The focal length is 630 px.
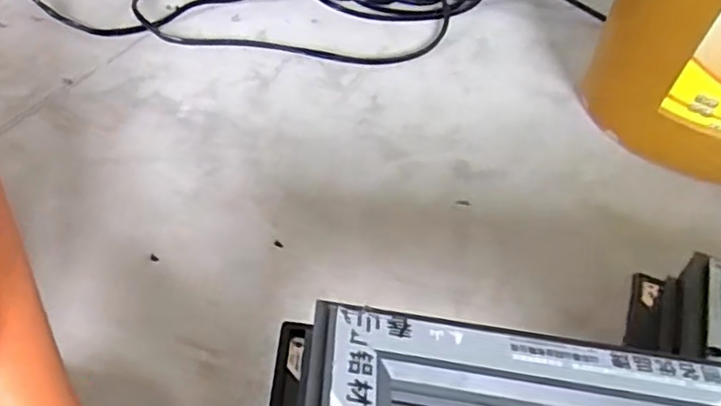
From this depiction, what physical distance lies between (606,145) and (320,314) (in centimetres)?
54.2

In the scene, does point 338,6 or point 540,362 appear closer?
point 540,362

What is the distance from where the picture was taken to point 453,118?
2.750ft

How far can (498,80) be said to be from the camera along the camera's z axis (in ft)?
3.048

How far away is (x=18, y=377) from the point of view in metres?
0.329

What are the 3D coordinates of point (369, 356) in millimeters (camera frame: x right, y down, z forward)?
(3, 91, 393)

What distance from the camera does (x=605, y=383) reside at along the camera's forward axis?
0.408 metres

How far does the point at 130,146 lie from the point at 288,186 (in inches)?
7.92

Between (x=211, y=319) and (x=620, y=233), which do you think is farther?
(x=620, y=233)

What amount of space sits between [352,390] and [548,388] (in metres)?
0.114

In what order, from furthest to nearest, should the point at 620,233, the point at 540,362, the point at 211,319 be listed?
the point at 620,233 → the point at 211,319 → the point at 540,362

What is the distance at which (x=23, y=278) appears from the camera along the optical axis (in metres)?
0.339

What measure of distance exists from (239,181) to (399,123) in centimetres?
23.3

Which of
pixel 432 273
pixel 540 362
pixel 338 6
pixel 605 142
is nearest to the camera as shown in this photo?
pixel 540 362

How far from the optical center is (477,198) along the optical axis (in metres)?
0.735

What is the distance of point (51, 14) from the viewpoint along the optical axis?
0.910 meters

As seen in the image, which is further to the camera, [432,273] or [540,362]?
[432,273]

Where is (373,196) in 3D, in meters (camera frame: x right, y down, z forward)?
(0.012, -0.008, 0.719)

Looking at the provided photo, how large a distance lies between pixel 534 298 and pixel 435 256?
0.314ft

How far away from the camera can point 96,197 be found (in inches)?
25.84

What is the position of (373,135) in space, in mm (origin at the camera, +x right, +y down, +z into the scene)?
(14, -86, 803)

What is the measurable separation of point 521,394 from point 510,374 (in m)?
0.012

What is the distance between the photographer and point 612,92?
2.755ft
